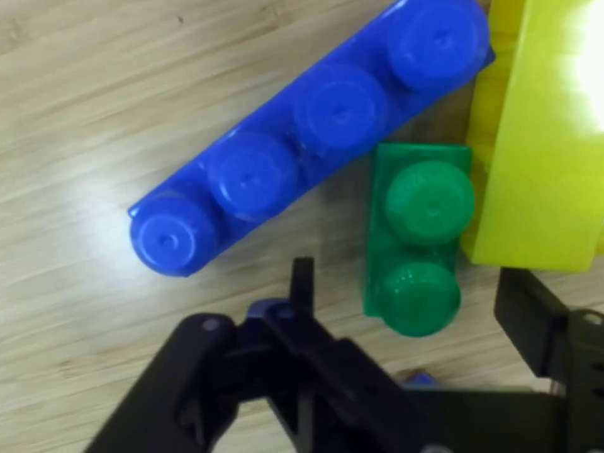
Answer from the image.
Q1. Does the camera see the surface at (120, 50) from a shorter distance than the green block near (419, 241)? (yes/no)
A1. no

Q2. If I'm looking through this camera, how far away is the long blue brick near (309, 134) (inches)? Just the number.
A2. 5.1

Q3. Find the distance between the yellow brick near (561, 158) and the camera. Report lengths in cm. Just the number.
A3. 13.2

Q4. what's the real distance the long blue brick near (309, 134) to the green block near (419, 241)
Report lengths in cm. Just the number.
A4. 4.7

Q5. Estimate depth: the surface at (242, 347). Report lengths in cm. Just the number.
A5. 11.4

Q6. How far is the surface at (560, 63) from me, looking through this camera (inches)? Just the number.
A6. 4.9

